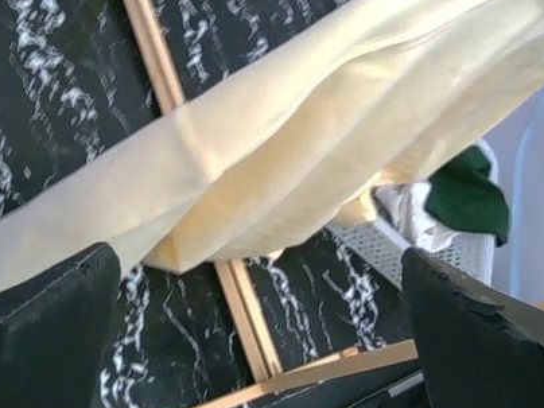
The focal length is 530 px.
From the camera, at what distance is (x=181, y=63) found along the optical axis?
2.316ft

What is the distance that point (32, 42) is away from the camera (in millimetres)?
586

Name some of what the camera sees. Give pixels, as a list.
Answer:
- shirt [349, 116]

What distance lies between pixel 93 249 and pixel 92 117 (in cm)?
49.2

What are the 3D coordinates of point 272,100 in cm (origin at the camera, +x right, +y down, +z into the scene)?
(0.0, -4.0, 20.2)

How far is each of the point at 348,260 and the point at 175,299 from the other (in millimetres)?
268

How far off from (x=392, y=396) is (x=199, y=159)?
0.550m

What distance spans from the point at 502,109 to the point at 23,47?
1.639 feet

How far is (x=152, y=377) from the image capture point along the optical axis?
505 mm

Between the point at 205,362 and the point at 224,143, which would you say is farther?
the point at 205,362

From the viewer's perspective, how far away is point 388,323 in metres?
0.715

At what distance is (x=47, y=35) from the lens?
602mm

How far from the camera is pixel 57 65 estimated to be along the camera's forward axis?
59.2 cm

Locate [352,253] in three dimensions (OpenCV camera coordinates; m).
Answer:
(0.111, 0.069, 0.733)

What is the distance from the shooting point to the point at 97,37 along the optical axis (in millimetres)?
644

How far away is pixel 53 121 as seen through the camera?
0.559 meters

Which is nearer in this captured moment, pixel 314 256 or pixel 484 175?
pixel 314 256

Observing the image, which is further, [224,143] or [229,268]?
[229,268]
